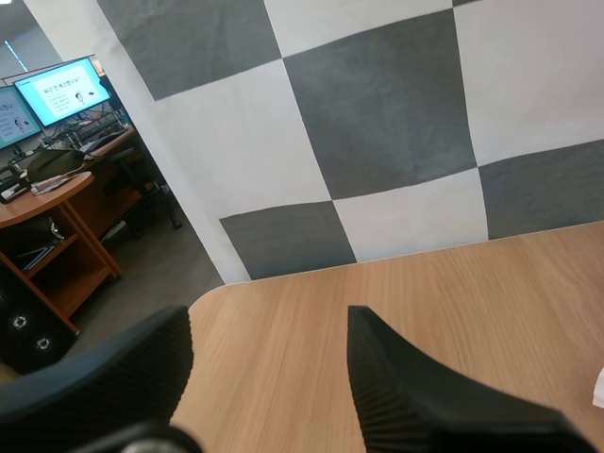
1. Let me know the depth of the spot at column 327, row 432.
The distance from the camera to the spot at column 327, row 432 comes out to 0.290 m.
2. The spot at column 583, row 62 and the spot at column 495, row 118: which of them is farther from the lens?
In terms of distance to the camera, between the spot at column 583, row 62 and the spot at column 495, row 118 the larger belongs to the spot at column 495, row 118.
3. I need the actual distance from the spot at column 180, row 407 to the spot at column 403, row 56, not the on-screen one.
The spot at column 180, row 407 and the spot at column 403, row 56 are 0.399 m apart.
